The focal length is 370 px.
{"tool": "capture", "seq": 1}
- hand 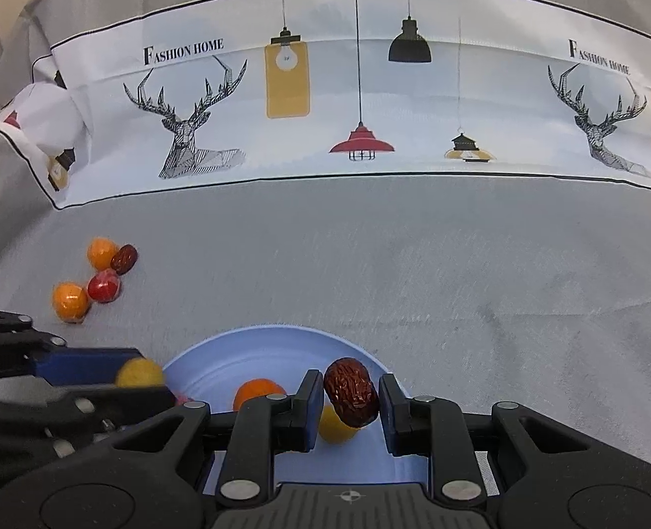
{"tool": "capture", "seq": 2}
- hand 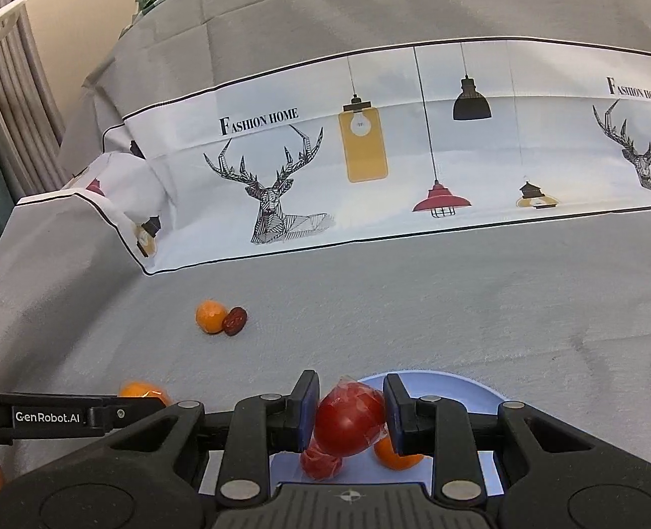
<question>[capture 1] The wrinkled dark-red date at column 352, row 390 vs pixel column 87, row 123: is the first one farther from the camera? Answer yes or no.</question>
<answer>No.</answer>
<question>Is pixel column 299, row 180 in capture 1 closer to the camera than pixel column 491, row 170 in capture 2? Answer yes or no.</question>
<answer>Yes.</answer>
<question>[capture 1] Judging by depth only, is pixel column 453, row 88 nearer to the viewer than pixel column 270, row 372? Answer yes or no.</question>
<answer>No.</answer>
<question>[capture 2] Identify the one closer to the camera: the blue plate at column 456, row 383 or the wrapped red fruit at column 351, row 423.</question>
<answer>The wrapped red fruit.</answer>
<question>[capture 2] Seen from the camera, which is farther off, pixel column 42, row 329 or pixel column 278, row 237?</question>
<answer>Pixel column 278, row 237.</answer>
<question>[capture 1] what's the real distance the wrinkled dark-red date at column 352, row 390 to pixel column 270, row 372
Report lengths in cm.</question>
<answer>About 13.5 centimetres.</answer>
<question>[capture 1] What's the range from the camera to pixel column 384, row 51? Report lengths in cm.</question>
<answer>About 44.0 centimetres.</answer>
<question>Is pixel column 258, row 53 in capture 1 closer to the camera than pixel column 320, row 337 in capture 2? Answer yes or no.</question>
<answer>No.</answer>
